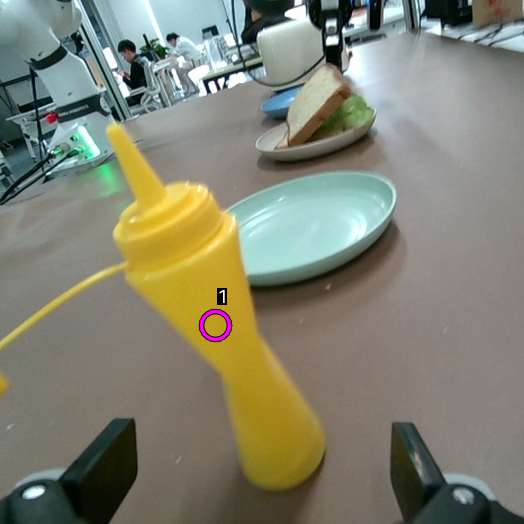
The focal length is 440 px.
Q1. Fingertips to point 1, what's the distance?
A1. about 6.0 cm

